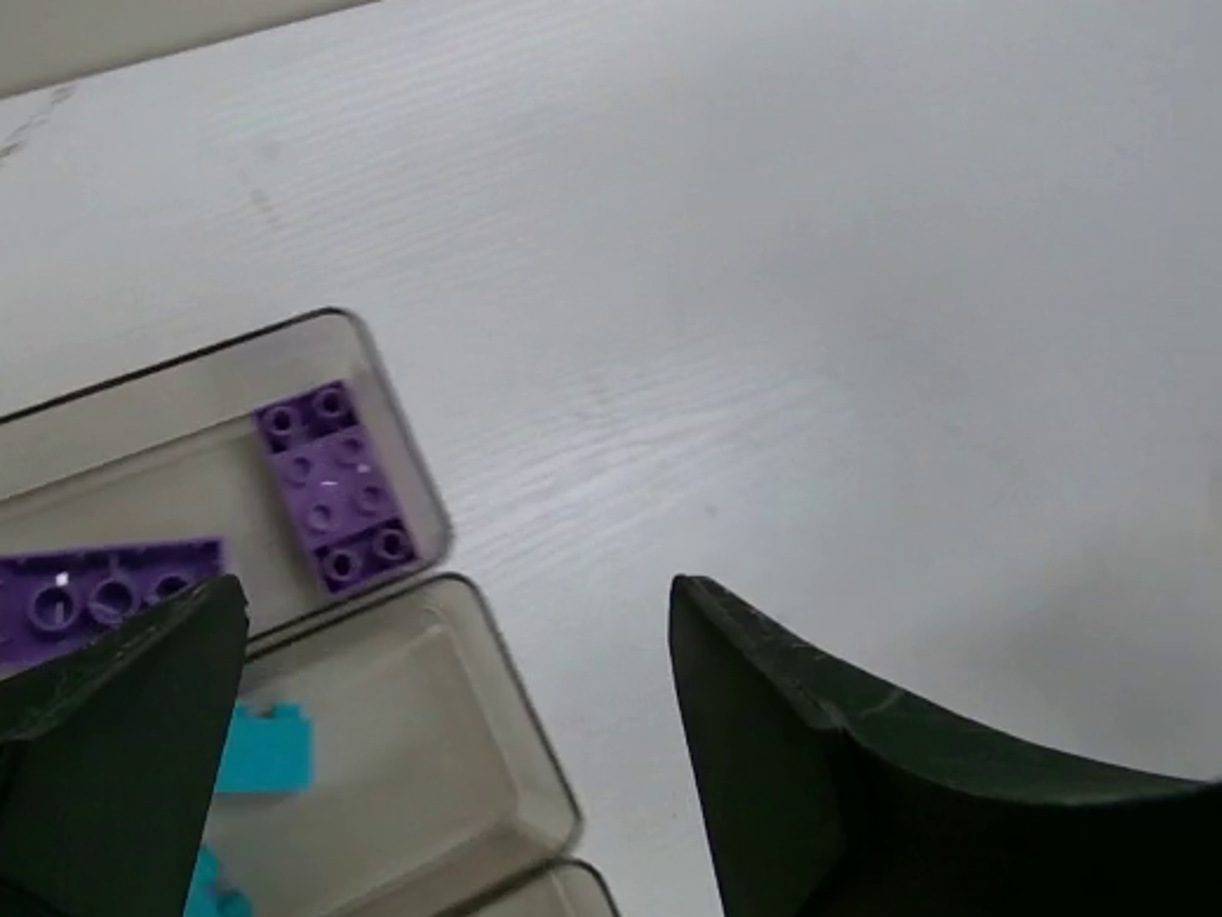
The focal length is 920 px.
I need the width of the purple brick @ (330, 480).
About 3cm
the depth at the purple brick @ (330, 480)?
About 28cm
